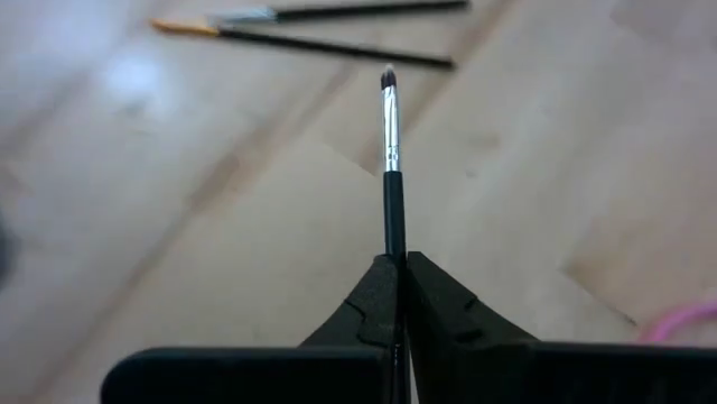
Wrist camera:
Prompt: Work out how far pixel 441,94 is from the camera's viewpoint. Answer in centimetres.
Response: 17.4cm

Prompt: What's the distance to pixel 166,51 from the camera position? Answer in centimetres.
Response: 19.9cm

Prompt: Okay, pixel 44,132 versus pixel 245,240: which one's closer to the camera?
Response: Pixel 245,240

